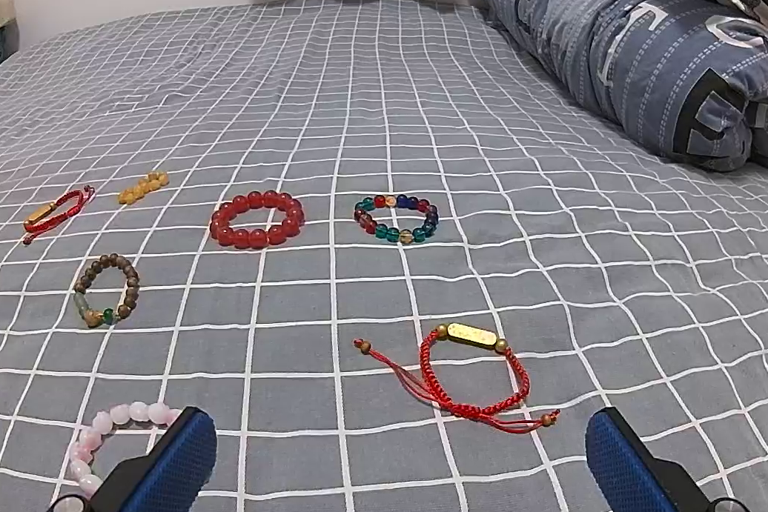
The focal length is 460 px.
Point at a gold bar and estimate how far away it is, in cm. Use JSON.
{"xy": [465, 334], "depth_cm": 26.5}
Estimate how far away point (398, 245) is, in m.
0.334
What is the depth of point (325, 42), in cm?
85.0
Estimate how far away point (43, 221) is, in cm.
34.0
